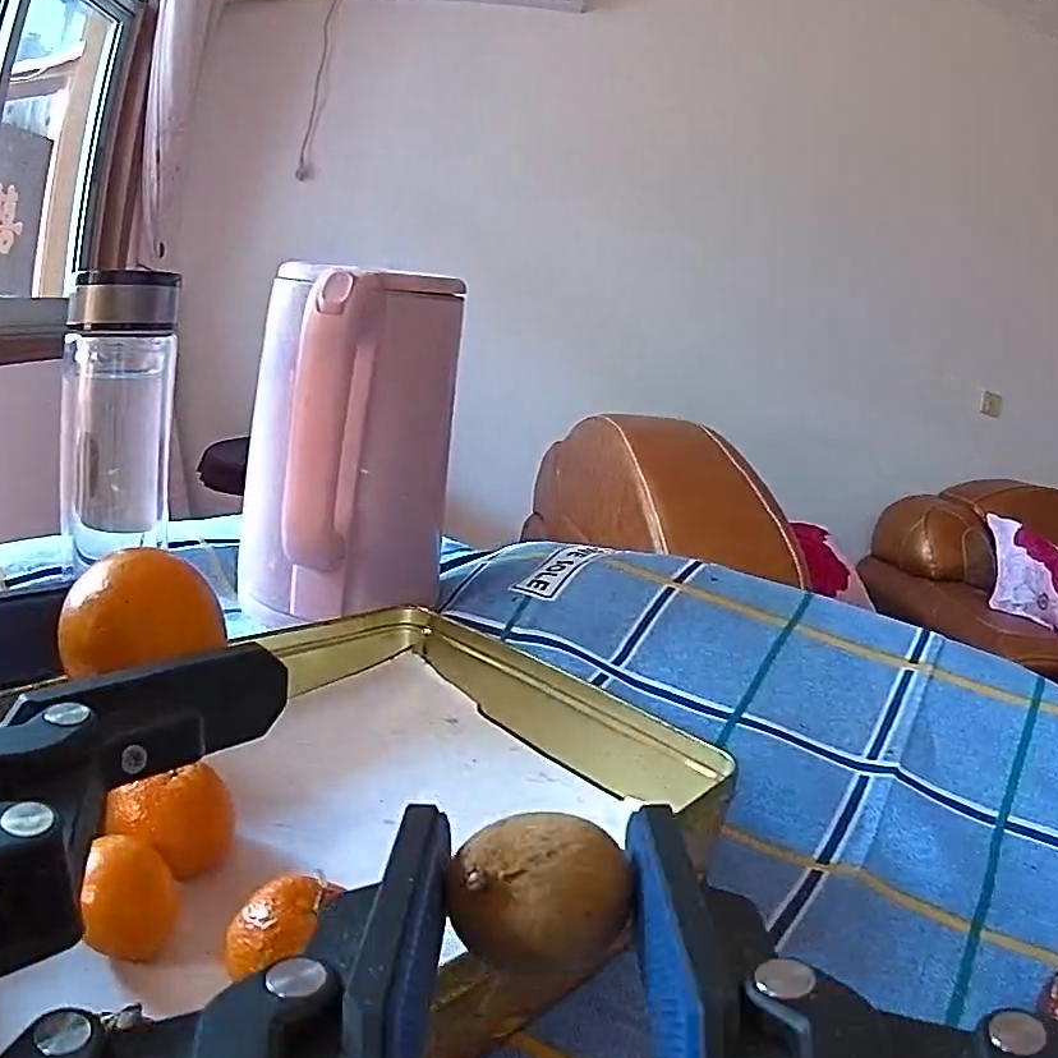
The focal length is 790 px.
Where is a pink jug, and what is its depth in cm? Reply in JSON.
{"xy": [346, 469], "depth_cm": 41.3}
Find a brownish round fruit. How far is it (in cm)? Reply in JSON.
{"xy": [538, 891], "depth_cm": 10.3}
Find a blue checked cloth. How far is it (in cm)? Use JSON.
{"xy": [943, 827], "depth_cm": 33.0}
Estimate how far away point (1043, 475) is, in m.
2.58
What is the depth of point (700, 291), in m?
2.37
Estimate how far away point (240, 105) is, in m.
2.06
